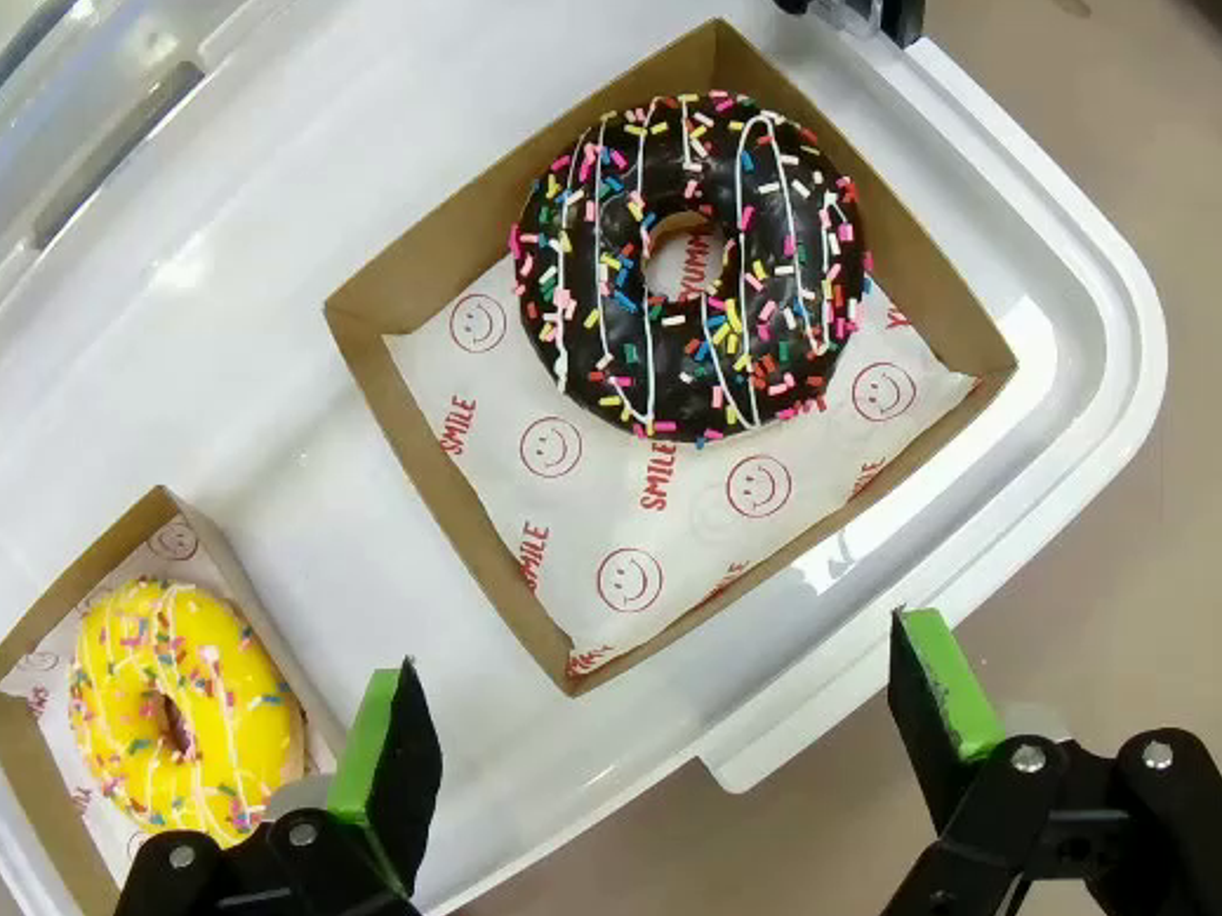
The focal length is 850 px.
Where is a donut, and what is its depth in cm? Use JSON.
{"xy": [719, 361], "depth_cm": 20.5}
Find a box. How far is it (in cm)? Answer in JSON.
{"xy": [457, 241], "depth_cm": 23.9}
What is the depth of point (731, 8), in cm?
25.4
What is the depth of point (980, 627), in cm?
22.4
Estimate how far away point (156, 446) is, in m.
0.267
